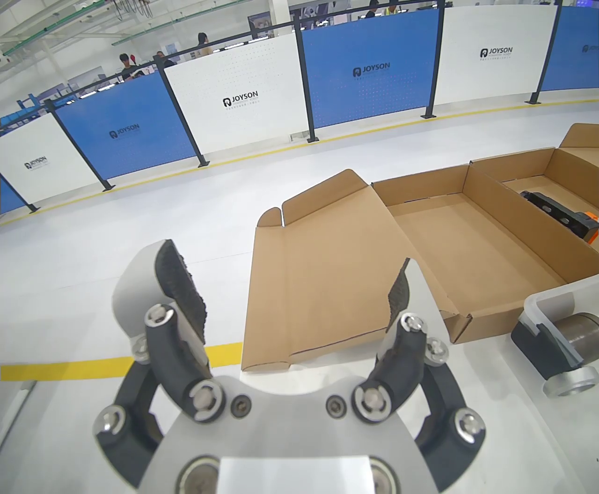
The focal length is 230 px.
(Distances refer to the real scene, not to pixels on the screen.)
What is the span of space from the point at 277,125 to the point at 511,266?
9.551 ft

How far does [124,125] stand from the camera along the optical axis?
256.9 centimetres

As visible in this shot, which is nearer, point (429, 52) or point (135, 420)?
point (135, 420)

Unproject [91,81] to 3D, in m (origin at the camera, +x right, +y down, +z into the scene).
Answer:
(-2.736, -2.301, 2.803)

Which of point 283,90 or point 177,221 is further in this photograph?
point 283,90

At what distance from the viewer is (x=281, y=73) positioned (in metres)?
2.337

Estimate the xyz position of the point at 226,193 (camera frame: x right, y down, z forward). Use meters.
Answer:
(-0.613, -0.532, 2.134)

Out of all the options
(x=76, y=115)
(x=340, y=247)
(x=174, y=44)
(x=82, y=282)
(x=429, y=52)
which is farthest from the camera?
(x=174, y=44)

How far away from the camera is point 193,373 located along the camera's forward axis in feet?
0.222

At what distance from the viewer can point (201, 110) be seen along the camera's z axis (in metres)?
2.554

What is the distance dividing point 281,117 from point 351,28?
1.091 metres

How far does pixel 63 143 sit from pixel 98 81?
924 millimetres

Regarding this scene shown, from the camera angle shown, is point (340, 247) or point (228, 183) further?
point (228, 183)

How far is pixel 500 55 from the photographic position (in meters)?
2.225

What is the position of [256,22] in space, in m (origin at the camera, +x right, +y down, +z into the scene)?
(-0.429, -2.794, 2.593)

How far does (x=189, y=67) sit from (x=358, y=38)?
1.785 m

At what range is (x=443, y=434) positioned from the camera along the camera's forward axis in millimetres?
62

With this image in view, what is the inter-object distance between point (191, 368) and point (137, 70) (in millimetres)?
3665

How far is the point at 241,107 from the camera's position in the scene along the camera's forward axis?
257.1 cm

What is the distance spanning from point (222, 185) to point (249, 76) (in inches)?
49.40

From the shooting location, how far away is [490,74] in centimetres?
237.2

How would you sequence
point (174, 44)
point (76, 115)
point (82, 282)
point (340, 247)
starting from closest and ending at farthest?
1. point (340, 247)
2. point (82, 282)
3. point (76, 115)
4. point (174, 44)

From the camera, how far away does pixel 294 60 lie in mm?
2244
